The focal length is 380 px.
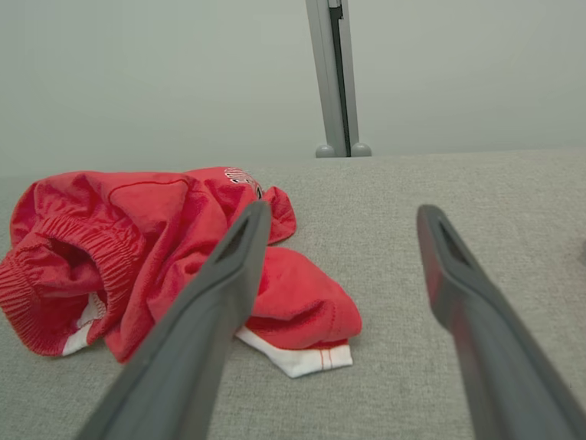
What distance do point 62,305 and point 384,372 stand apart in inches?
7.87

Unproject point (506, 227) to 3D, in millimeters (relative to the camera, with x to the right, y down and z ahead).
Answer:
(169, 6, 275)

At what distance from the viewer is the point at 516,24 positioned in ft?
1.72

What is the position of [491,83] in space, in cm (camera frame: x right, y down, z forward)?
(33.9, -23.5, 58.4)

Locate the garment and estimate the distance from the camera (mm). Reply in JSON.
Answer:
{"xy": [142, 236], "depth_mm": 236}

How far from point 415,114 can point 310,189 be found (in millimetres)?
381

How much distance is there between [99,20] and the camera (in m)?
0.69

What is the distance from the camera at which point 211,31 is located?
0.66 m

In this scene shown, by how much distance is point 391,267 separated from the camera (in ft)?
0.86

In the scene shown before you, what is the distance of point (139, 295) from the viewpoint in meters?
0.22

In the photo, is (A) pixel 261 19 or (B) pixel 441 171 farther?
(A) pixel 261 19

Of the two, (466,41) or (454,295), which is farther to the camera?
(466,41)

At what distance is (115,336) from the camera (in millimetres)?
240

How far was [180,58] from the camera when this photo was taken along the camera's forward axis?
0.70 meters

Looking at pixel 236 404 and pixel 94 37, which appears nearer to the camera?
pixel 236 404

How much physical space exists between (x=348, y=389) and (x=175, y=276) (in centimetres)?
11.3

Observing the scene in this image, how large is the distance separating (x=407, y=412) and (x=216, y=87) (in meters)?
0.66

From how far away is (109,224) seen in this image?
0.821 feet
